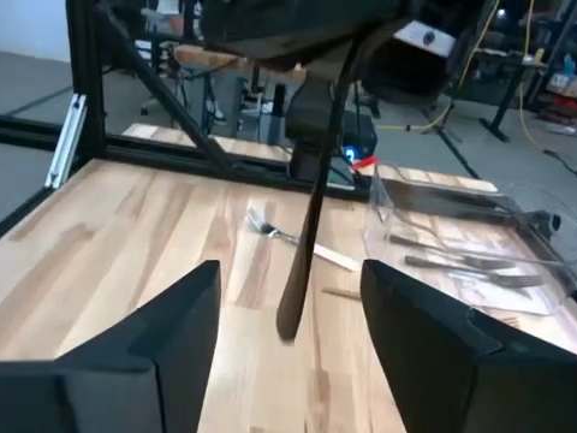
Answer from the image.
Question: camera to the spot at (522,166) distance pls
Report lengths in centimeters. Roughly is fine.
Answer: approx. 352 cm

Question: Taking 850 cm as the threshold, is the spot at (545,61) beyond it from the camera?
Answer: no

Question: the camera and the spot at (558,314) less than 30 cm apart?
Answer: no

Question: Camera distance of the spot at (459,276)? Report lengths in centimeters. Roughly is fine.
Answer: approx. 54 cm

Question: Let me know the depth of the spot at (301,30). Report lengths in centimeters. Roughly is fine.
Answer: approx. 12 cm

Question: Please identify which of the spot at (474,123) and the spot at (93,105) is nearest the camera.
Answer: the spot at (93,105)

